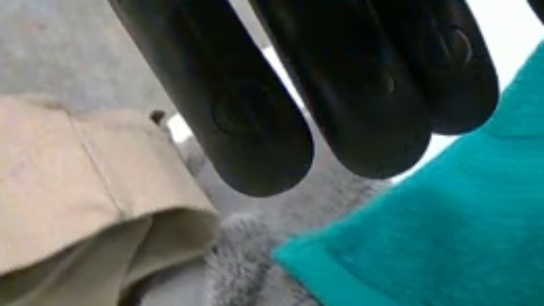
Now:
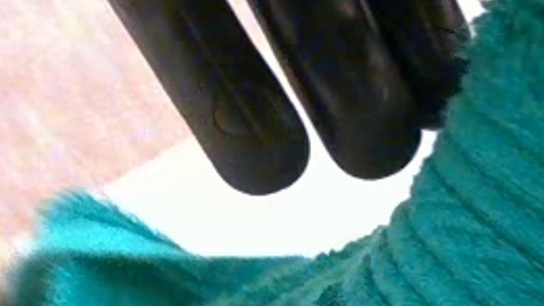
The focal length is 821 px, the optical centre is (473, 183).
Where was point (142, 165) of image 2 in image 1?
hidden
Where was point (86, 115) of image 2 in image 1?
hidden
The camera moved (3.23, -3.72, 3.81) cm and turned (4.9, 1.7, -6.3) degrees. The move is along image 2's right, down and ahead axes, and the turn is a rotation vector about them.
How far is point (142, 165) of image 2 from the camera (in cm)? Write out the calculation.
In image 1: hidden, so can't triangulate
Depth ≈ 56.7 cm
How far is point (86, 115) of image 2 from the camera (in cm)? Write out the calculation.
In image 1: hidden, so can't triangulate
Depth ≈ 55.0 cm
